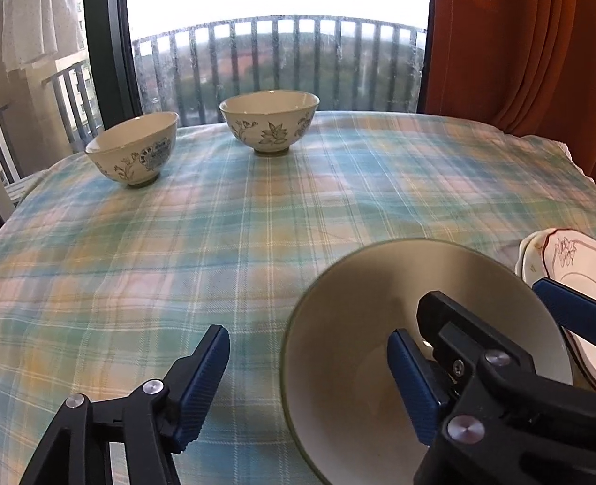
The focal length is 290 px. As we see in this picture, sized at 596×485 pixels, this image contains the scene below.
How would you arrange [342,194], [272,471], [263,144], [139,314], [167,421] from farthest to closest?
[263,144]
[342,194]
[139,314]
[272,471]
[167,421]

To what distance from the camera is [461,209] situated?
0.27 metres

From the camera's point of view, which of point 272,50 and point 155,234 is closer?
point 155,234

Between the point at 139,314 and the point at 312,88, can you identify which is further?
the point at 312,88

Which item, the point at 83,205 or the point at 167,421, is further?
the point at 83,205

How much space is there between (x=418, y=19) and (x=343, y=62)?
65.9cm

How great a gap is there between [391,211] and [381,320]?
0.516 feet

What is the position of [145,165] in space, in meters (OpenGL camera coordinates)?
(-0.170, 0.087, -0.281)

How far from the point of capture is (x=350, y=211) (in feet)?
0.87

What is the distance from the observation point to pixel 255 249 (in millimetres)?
229

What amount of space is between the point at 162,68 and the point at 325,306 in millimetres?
2124

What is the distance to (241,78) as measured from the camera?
67.36 inches

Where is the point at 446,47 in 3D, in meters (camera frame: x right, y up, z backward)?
(0.281, 0.380, -0.406)

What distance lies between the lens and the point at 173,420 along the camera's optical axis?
64 millimetres

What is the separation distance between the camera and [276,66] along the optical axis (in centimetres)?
166.5

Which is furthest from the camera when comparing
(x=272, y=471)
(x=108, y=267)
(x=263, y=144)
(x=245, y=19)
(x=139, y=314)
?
(x=245, y=19)

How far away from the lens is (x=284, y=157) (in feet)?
1.16

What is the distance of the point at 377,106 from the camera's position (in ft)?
6.15

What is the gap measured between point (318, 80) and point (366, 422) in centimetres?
202.0

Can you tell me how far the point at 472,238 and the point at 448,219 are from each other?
3.3 centimetres

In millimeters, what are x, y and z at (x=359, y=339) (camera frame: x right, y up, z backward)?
(29, -45, -127)

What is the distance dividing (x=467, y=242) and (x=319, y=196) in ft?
0.49

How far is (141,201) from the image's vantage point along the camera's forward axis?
11.46 inches
